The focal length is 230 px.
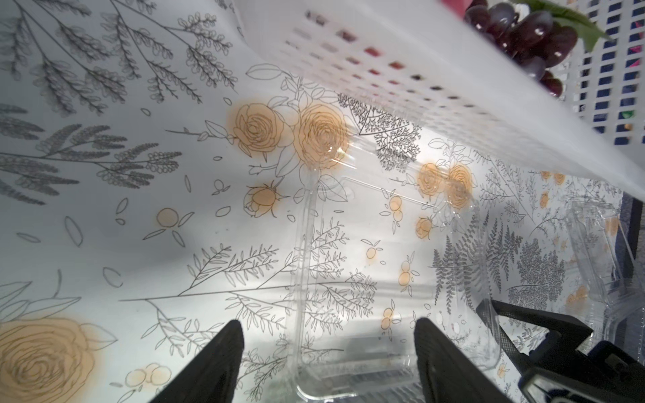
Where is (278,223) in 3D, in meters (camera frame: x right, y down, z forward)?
(-0.029, 0.013, 0.142)

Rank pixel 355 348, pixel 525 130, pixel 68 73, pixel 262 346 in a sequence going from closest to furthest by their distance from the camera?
pixel 525 130, pixel 68 73, pixel 262 346, pixel 355 348

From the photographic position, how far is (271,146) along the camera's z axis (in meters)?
0.137

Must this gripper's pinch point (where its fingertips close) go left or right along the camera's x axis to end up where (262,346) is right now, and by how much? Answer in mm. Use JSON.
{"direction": "left", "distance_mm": 40}

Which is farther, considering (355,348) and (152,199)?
(355,348)

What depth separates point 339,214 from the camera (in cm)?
16.1

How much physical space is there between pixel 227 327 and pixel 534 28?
0.236m

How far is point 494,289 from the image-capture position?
9.99 inches

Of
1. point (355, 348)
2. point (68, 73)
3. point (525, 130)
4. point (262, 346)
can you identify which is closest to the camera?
point (525, 130)

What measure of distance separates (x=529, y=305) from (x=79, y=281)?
43.2 centimetres

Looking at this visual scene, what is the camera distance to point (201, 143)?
0.121 m

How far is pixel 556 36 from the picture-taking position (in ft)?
0.490

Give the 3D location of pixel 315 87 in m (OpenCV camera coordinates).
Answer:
(-0.006, -0.068, 0.147)

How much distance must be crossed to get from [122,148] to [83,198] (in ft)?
0.085

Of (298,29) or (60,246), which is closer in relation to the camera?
(298,29)

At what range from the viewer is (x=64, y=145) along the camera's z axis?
98 mm

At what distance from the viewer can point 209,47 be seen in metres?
0.120

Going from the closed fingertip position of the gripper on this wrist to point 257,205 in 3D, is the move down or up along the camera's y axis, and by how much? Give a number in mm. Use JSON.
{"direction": "up", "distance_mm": 48}

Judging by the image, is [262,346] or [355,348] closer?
[262,346]

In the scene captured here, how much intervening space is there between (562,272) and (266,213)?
17.27 inches

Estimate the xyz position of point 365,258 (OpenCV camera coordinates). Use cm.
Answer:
(3.0, 4.1, 17.3)

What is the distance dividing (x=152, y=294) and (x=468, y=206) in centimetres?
25.7

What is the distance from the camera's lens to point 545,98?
0.068 meters

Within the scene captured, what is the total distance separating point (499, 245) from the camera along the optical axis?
9.96 inches

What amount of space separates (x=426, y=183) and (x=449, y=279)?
3.66 inches

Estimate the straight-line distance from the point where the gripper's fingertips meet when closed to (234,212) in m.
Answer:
0.076

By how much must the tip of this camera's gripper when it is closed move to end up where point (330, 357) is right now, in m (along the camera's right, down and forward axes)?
(0.003, 0.056, 0.068)
